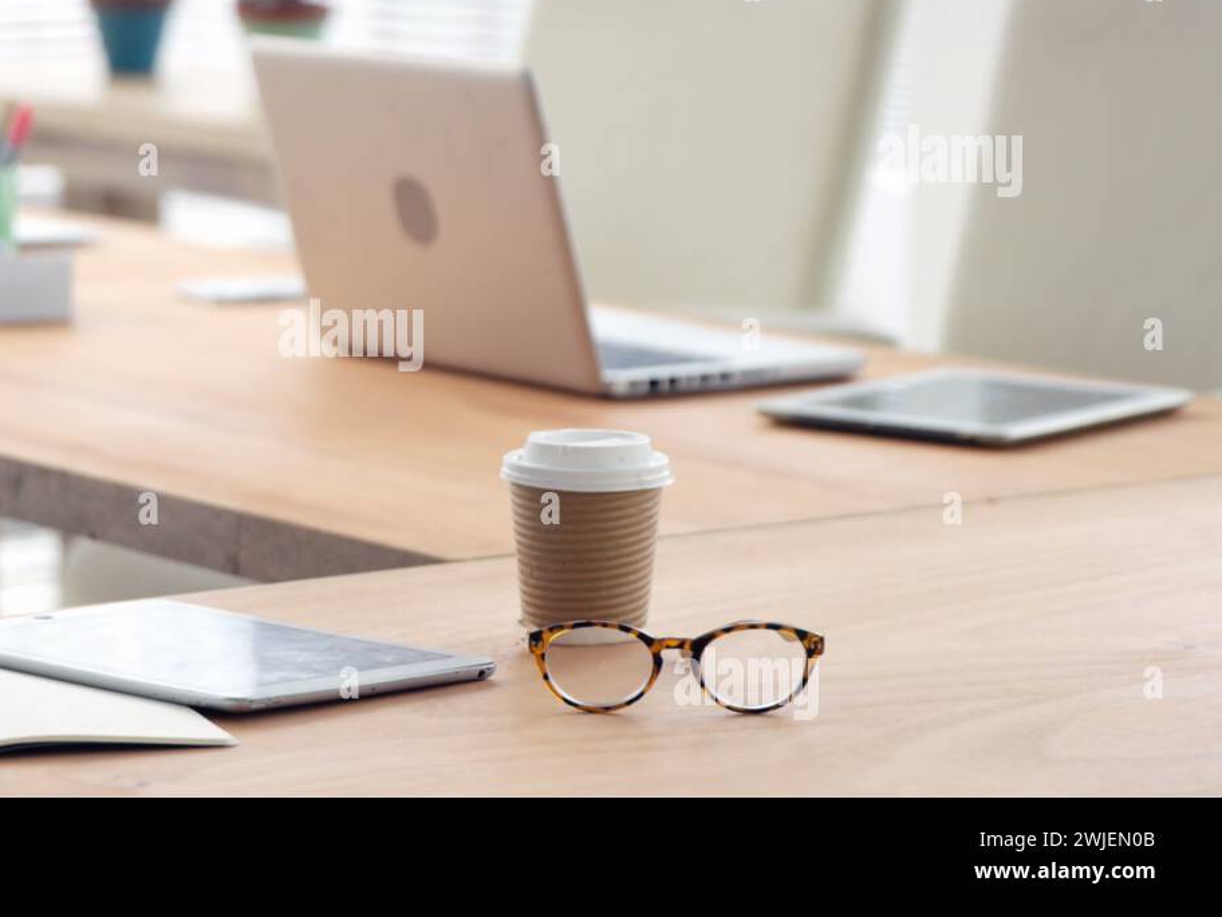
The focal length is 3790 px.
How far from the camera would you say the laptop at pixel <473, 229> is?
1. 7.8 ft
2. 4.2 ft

1.

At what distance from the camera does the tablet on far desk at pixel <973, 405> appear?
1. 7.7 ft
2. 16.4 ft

1.

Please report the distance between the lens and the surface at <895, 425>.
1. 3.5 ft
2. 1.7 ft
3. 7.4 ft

3.

